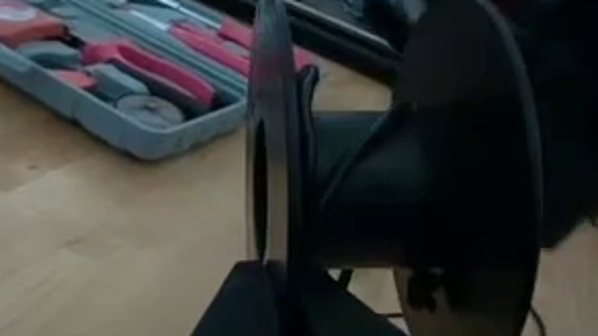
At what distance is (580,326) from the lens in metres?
0.398

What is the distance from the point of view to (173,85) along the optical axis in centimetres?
44.7

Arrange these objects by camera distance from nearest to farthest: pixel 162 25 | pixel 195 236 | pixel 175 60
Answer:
1. pixel 195 236
2. pixel 175 60
3. pixel 162 25

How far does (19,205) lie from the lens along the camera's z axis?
306mm

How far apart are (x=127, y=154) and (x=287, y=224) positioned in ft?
0.972

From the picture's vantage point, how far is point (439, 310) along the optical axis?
5.16 inches

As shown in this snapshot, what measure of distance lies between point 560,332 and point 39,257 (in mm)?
282

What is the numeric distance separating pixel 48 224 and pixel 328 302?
246 mm

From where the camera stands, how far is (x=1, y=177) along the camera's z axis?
32.0 cm

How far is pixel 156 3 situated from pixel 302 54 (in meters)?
0.162

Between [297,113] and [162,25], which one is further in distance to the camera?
[162,25]

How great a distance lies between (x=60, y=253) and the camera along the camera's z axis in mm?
288

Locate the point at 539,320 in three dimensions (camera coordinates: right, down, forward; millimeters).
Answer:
(132, 85, 383)

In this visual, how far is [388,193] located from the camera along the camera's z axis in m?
0.126

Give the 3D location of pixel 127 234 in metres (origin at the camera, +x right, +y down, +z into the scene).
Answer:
(-0.084, 0.033, 0.318)

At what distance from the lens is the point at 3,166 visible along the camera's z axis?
12.89 inches

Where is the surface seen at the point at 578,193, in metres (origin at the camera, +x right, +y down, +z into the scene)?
(0.084, 0.008, 0.212)

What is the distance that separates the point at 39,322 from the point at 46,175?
0.348 ft

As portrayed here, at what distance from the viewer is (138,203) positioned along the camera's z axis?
0.342 meters

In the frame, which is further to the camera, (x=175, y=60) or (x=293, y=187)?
(x=175, y=60)

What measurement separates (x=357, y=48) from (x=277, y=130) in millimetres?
598

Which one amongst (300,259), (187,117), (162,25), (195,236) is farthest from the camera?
(162,25)

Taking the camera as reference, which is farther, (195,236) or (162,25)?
(162,25)
